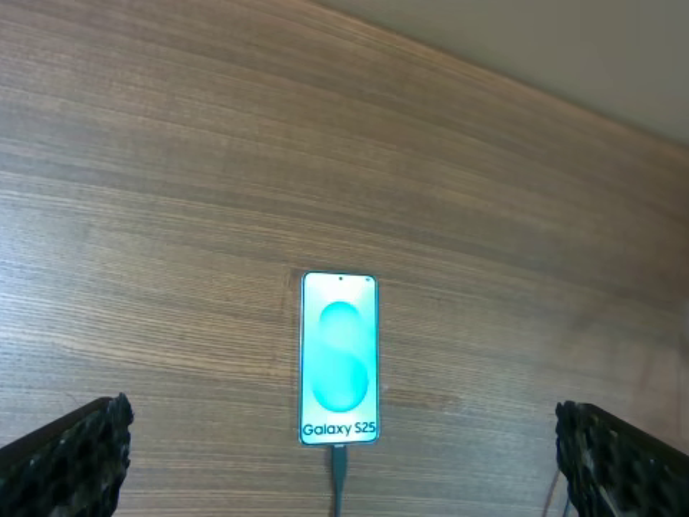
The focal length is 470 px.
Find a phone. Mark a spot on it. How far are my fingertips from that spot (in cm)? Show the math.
Where the fingertips would meet: at (346, 424), depth ≈ 9.5 cm
Phone: at (339, 308), depth ≈ 41.4 cm
Ahead = object depth − fingertip depth = 41.4 − 9.5 = 31.9 cm
Right of the fingertips ≈ -0.9 cm
Down from the fingertips ≈ 0.9 cm
Total distance = √(ahead² + right² + down²) = √(31.9² + (-0.9)² + 0.9²) = 31.9 cm
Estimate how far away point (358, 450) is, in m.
0.398
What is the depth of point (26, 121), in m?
0.364
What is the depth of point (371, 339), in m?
0.417
